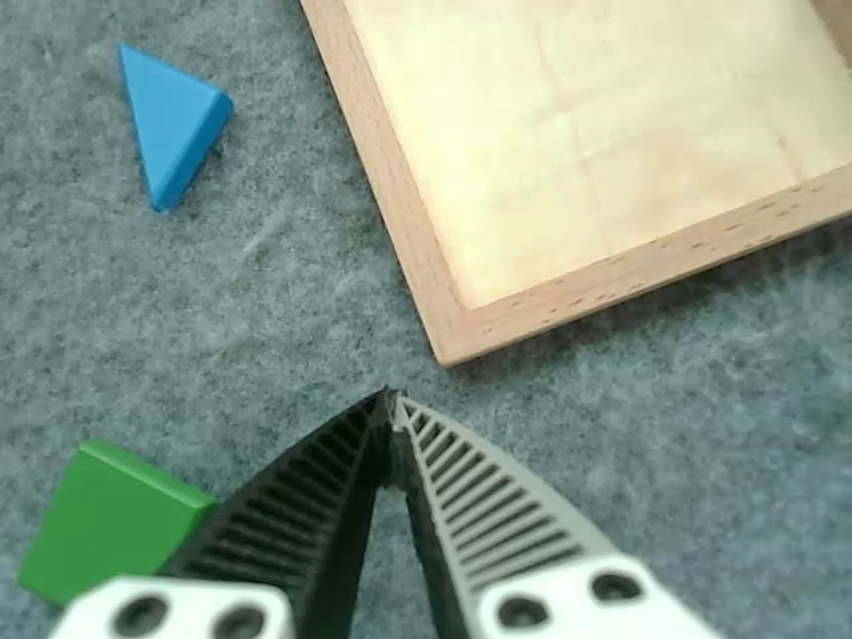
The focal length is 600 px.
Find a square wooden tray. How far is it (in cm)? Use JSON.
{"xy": [569, 156], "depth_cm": 14.0}
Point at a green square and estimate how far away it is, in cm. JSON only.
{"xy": [120, 515], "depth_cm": 13.2}
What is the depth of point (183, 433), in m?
0.15
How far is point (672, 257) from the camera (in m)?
0.13
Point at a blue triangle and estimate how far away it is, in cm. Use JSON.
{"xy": [181, 112], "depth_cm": 15.0}
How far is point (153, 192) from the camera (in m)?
0.15
